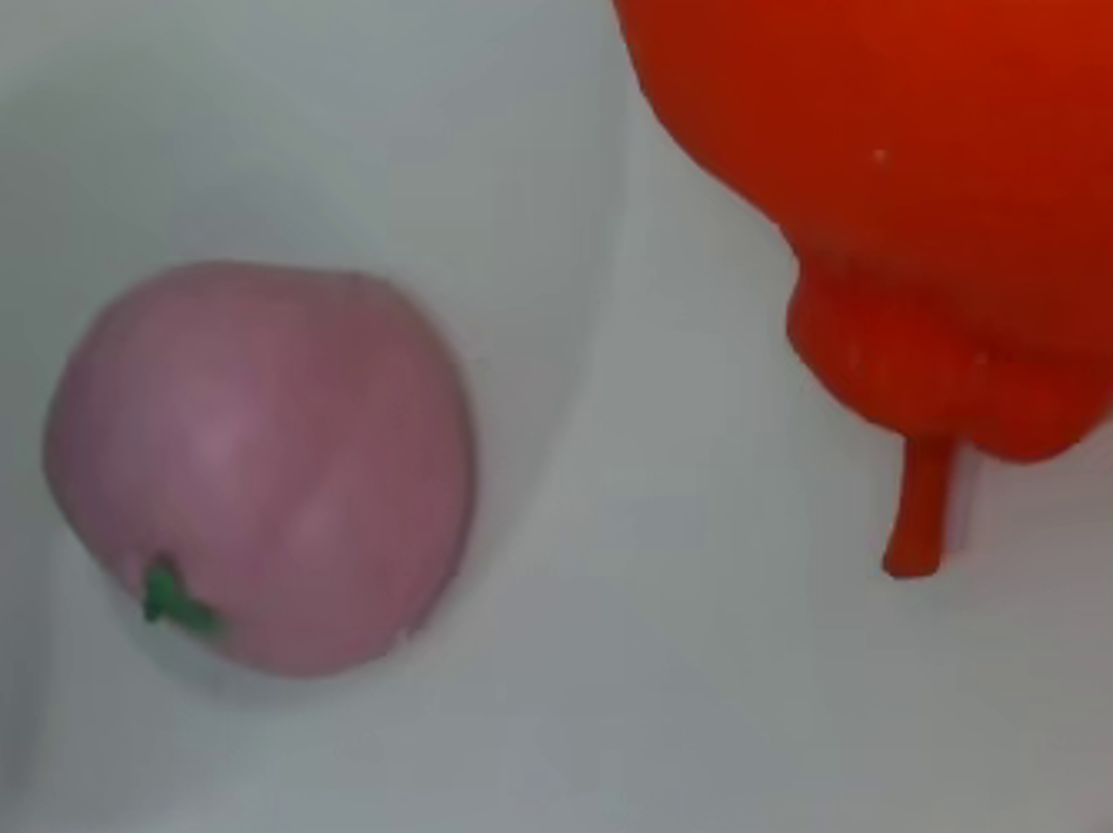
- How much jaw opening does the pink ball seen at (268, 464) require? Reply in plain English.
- Probably around 0.063 m.
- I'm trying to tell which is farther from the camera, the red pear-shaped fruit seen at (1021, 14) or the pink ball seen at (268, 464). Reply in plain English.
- My answer is the pink ball.
